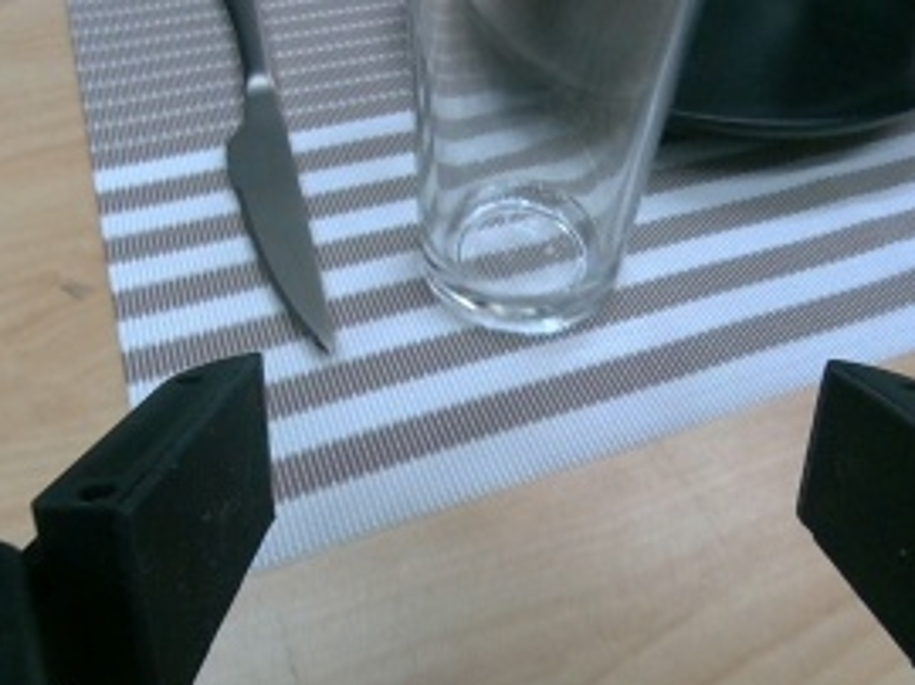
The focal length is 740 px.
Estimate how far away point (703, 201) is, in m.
0.24
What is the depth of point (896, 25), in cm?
28.1
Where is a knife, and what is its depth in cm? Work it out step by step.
Pixel: (269, 178)
Opposite edges: (227, 172), (293, 157)
Size in the image = √((293 − 227)² + (172 − 157)²) = 68 px
Real size ≈ 2.1 cm
Depth = focal length × real size ÷ size in the image = 740 × 2.1 ÷ 68 = 22.9 cm
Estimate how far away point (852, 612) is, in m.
0.16
